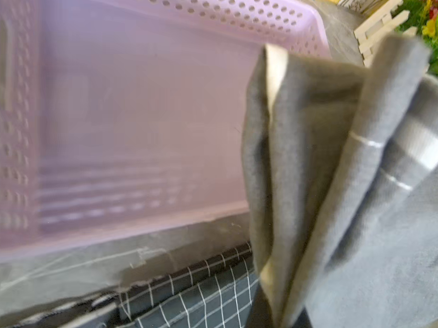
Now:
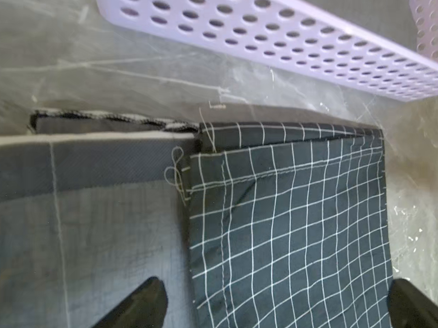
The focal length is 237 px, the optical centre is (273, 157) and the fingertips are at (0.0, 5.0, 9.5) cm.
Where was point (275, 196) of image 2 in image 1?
out of view
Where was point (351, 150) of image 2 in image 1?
[256, 263]
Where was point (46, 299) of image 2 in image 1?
out of view
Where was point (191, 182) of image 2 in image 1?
out of view
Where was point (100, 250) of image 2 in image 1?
out of view
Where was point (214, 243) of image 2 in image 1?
out of view
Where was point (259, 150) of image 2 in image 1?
[169, 303]
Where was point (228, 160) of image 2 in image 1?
[142, 322]
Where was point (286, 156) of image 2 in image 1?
[194, 296]
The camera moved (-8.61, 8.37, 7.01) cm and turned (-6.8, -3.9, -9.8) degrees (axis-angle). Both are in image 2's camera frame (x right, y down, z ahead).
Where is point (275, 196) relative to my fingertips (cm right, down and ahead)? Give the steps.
Match in image 1: out of view, so can't triangulate
Depth ≈ 17.1 cm
Right of the camera ≈ 0.2 cm
Down from the camera ≈ 2.6 cm
From the fingertips = (right, down, depth) − fingertips = (0.2, 2.6, 17.1) − (0.0, 5.0, 9.5) = (0.2, -2.4, 7.6) cm
Between the fingers? no
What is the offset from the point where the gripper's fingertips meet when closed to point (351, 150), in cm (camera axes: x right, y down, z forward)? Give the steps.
Match in image 1: (256, 263)
Lens distortion: small
Without the rotation = (256, 263) rotated by (6.8, 3.9, 9.8) degrees = (258, 228)
Parallax in x = 258 − 351 = -93 px
Pixels from centre = 258 − 273 = -15 px
Depth = (focal length × move right − pixels from centre × move ahead) / parallax = (237 × (-8.61) − (-15) × 7.01) / (-93) = (-2040.57 − (-105.15)) / (-93) = -1935.42 / (-93) = 20.8 cm
Right of the camera = (x − centre x) × depth / focal length = (351 − 273) × 20.8 / 237 = 6.8 cm
Down from the camera = (y − centre y) × depth / focal length = (150 − 157) × 20.8 / 237 = -0.6 cm
From the fingertips = (right, down, depth) − fingertips = (6.8, -0.6, 20.8) − (0.0, 5.0, 9.5) = (6.8, -5.6, 11.3) cm
Between the fingers? no
